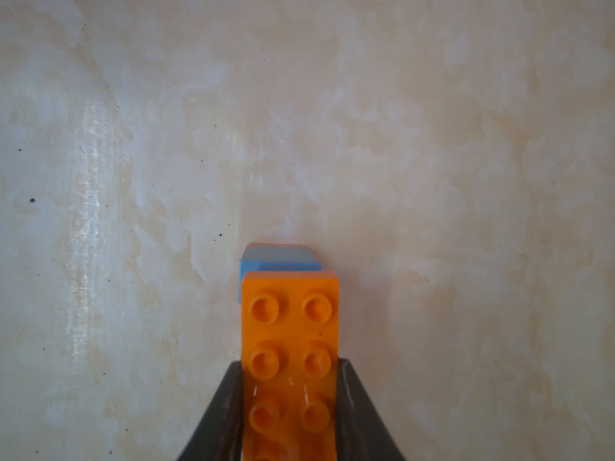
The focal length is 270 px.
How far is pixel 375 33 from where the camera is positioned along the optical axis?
0.157 m

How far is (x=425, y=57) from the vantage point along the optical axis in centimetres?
16.3

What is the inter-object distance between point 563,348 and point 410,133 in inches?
6.54

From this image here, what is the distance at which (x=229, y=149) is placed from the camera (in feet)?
0.479

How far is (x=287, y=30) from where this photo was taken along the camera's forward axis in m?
0.147

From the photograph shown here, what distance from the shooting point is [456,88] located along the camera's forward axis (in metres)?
0.168

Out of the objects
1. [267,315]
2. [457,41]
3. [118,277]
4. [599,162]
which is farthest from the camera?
[599,162]

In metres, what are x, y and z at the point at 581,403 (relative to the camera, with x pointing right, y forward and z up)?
(0.181, 0.200, -0.107)

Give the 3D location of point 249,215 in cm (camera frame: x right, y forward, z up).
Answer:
(-3.3, 15.1, 0.8)

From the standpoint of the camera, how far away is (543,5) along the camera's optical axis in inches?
6.87

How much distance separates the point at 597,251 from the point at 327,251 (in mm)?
180

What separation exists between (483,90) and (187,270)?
0.658 ft

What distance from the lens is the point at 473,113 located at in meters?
0.171

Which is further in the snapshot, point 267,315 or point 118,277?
point 118,277

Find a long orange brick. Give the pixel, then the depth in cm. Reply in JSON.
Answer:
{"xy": [289, 325], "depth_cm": 8.7}

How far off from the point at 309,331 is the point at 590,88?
23.1 centimetres

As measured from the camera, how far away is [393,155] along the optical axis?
16.4 cm

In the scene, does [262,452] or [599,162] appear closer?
[262,452]
